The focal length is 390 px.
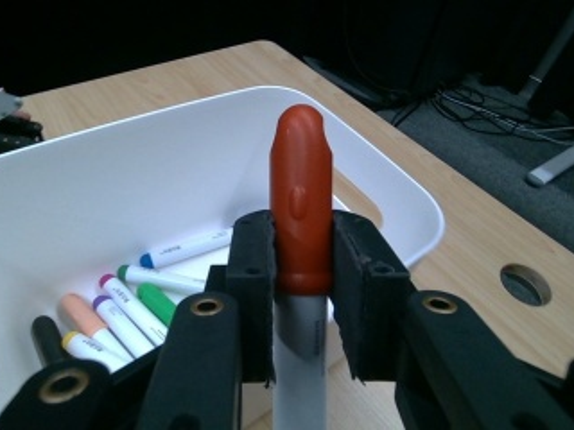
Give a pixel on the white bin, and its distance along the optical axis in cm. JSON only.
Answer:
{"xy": [24, 215], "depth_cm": 24.7}

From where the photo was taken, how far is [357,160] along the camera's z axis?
279 millimetres

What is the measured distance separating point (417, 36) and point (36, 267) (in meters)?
1.573

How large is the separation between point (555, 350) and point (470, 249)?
114 millimetres

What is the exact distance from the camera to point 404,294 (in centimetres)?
7.5

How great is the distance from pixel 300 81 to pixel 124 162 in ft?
1.294

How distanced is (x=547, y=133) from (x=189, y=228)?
193.9 cm

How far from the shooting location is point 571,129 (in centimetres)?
177.0

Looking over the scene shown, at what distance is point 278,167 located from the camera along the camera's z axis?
9.7 cm

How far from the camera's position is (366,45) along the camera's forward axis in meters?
1.597

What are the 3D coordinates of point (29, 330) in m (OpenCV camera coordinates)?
(-0.194, 0.087, 0.282)

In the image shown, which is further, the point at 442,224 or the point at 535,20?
the point at 535,20

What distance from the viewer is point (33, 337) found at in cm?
27.9

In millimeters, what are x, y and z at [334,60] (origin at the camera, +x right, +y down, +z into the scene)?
(203, -670, 1691)

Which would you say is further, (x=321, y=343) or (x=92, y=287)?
(x=92, y=287)

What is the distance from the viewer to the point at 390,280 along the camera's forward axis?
0.074 meters

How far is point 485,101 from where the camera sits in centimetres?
192.1

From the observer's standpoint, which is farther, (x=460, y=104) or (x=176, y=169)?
(x=460, y=104)
